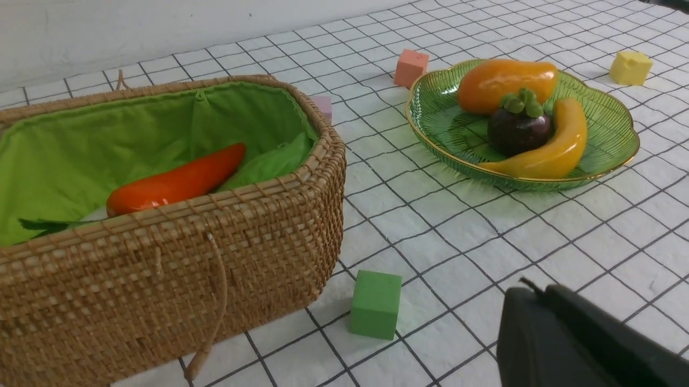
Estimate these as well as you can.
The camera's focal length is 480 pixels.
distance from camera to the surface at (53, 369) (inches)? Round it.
The depth is 12 in.

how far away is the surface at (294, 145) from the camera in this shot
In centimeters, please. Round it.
Roughly 36 cm from the viewpoint.

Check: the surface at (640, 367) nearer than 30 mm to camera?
no

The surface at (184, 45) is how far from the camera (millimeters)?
Depth: 718 mm.

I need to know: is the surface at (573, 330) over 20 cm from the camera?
no

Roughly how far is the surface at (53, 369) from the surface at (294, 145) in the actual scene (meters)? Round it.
That's roughly 0.21 m.

